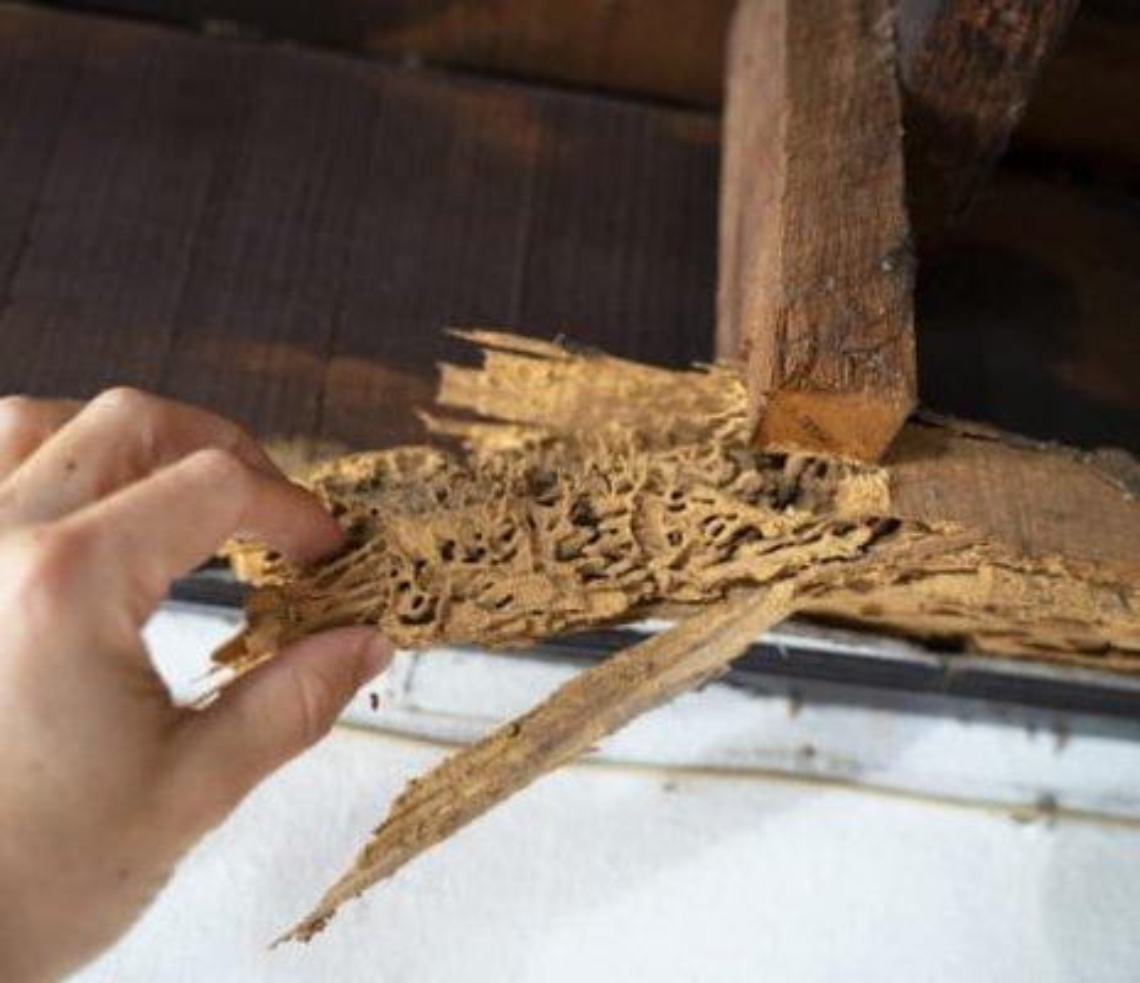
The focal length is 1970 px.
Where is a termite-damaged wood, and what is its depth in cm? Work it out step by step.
Pixel: (551, 736)
Endpoints: (286, 937), (787, 583)
Size in pixels = √((787 - 286)² + (937 - 583)²) = 613 px
True size ≈ 14.5 cm
Distance = focal length · true size / size in pixels = 1970 · 14.5 / 613 = 46.6 cm
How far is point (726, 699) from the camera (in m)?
0.606
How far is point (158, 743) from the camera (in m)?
0.399
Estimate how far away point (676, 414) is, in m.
0.494
